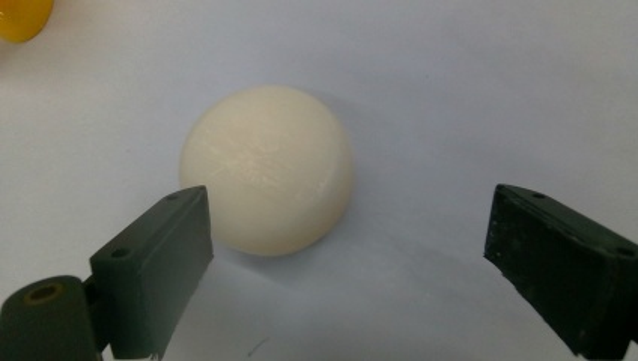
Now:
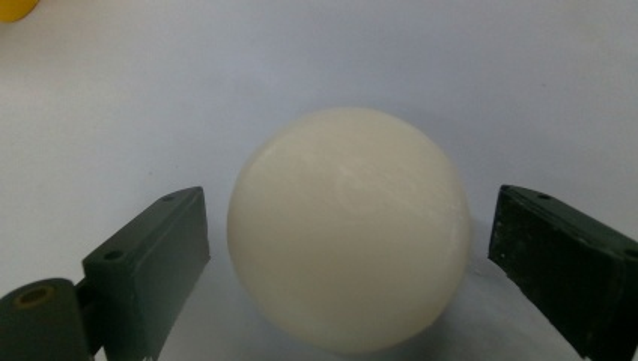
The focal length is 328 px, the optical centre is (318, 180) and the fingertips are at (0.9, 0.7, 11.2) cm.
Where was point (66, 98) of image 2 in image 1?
[63, 99]
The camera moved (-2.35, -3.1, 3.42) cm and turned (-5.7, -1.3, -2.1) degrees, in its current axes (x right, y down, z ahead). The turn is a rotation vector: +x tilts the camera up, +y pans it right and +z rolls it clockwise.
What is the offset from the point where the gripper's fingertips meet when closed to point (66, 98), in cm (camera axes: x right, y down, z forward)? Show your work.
Same point in image 1: (63, 99)
Lens distortion: small
Corrected for the turn = (63, 99) rotated by (5.7, 1.3, 2.1) degrees = (71, 56)
Parallax in y = 56 - 98 = -42 px
Pixels from centre = 56 - 180 = -124 px
Depth = (focal length * move down - pixels from centre * move ahead) / parallax = (328 * (-3.1) - (-124) * 3.42) / (-42) = (-1016.8 - (-424.08)) / (-42) = -592.72 / (-42) = 14.1 cm
Right of the camera = (x - centre x) * depth / focal length = (66 - 318) * 14.1 / 328 = -10.8 cm
Down from the camera = (y - centre y) * depth / focal length = (98 - 180) * 14.1 / 328 = -3.5 cm
From the fingertips = (right, down, depth) - fingertips = (-10.8, -3.5, 14.1) - (0.9, 0.7, 11.2) = (-11.7, -4.2, 2.9) cm
Is that point where the fingertips would close? no
